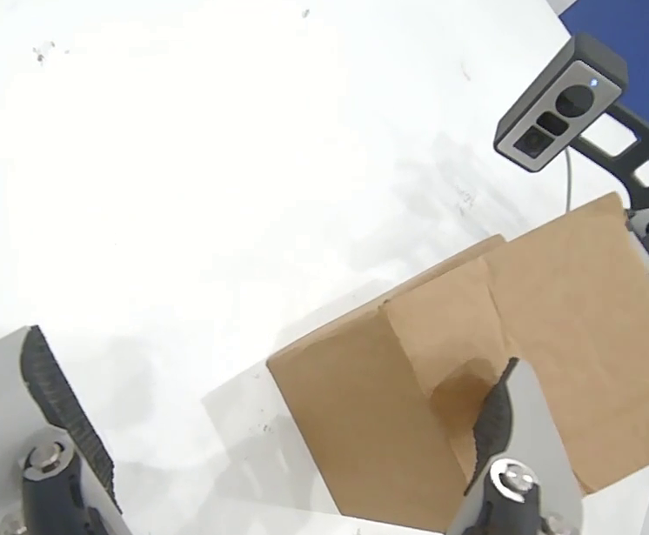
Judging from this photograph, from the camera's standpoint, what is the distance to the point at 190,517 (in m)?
0.14

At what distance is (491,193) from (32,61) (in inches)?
12.01

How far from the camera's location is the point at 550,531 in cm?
7.3

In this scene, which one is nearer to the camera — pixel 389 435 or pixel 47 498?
pixel 47 498

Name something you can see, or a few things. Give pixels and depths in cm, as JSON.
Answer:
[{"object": "carton", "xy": [604, 337], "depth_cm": 13.7}]

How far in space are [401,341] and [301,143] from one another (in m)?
0.16

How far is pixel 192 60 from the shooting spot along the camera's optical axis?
23.3 centimetres

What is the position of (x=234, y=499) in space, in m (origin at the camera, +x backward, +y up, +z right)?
(-0.153, -0.093, -0.036)

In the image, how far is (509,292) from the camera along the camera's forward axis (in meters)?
0.14

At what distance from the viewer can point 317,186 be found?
24.6 cm

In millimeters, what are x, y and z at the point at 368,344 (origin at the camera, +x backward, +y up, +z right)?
(-133, -25, 14)

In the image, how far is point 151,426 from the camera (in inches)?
5.80

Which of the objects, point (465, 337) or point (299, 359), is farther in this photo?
point (299, 359)

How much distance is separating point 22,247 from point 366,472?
15.9 cm

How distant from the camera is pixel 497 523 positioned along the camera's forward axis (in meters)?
0.07

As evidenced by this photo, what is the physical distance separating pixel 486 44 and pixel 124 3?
13.33 inches

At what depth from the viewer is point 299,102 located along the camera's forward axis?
0.869 feet

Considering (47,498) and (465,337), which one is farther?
(465,337)
